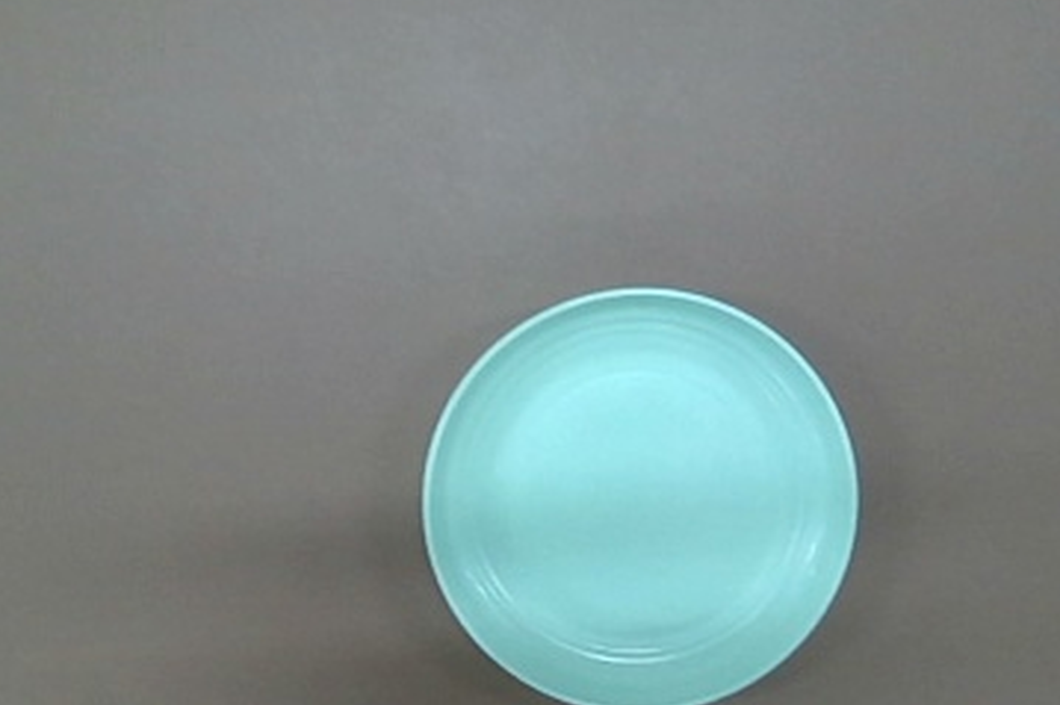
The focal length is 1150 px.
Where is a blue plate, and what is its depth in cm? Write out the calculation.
Pixel: (645, 467)
Edges: (488, 653), (793, 348)
Apparent span = sqrt((793 - 488)^2 + (653 - 348)^2) = 431 px
Physical span ≈ 19.7 cm
Distance = focal length * physical span / apparent span = 1150 * 19.7 / 431 = 52.6 cm
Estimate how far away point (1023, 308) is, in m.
0.54
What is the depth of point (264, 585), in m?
0.55
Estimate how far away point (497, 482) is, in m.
0.54
